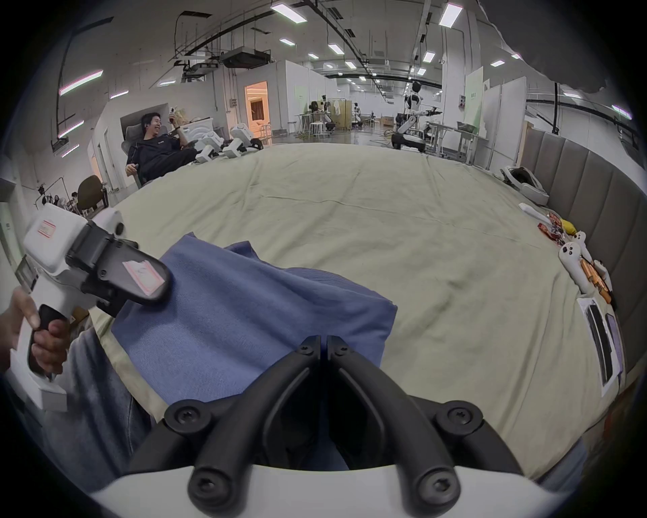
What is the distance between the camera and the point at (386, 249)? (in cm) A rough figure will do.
It's roughly 23 cm from the lens.
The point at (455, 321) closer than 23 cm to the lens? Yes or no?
Yes.
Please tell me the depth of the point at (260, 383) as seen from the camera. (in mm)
62 mm from the camera.
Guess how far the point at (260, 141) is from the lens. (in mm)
Depth: 883 mm.
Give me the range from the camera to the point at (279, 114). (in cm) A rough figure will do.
Its depth is about 545 cm.
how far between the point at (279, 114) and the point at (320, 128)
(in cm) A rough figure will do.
Best guess: 221 cm.
